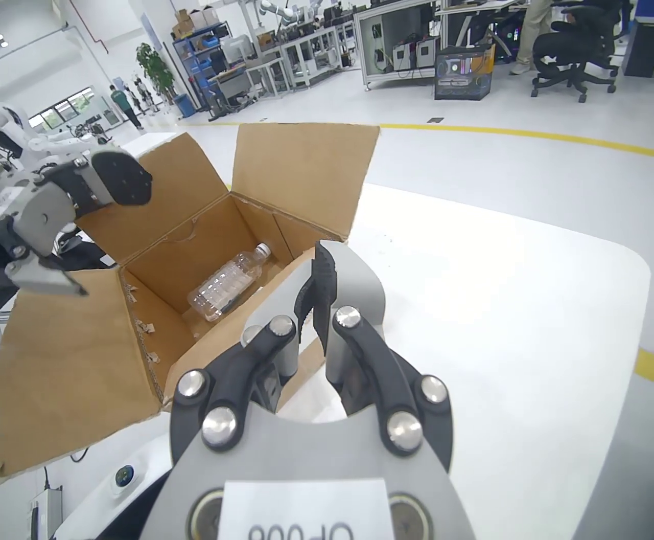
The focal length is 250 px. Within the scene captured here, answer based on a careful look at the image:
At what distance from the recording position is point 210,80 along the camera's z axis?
4.574m

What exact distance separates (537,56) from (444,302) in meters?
3.070

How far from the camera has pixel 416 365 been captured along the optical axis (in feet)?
1.044

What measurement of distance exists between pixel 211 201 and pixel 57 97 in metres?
7.357

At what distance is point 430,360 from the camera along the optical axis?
0.317 meters

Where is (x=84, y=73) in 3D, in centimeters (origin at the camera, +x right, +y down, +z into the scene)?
(-487.7, -400.6, 466.0)

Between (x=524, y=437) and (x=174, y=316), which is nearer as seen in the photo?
(x=524, y=437)

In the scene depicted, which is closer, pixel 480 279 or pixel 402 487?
pixel 402 487

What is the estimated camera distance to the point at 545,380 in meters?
0.264

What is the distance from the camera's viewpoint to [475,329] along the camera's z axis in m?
0.325

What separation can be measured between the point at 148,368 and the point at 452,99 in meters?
3.180

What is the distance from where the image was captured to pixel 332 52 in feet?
14.198

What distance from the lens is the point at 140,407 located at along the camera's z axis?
0.675ft

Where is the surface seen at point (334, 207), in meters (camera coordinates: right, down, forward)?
(0.019, -0.067, 0.292)

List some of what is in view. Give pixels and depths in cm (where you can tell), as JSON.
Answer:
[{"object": "box", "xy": [302, 169], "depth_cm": 32.6}, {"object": "clear bottle", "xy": [225, 284]}]

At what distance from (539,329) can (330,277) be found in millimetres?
355

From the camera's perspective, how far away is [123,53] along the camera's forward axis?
15.740ft
